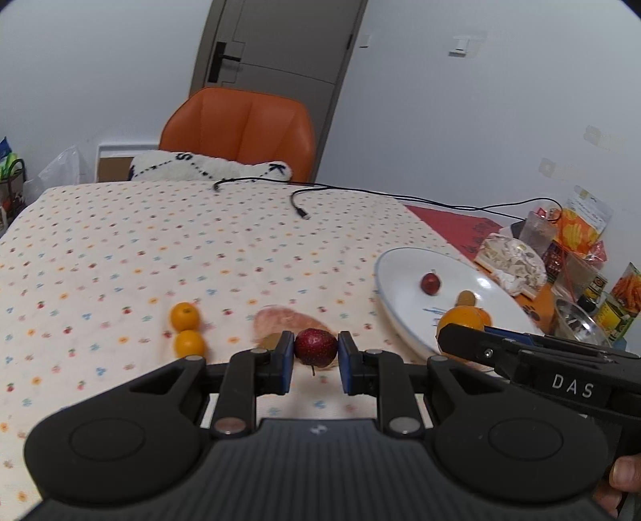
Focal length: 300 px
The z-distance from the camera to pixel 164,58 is 111 cm.
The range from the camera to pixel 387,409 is 7 cm.
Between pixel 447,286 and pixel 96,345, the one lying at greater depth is pixel 447,286.
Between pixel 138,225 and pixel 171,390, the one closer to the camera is pixel 171,390.
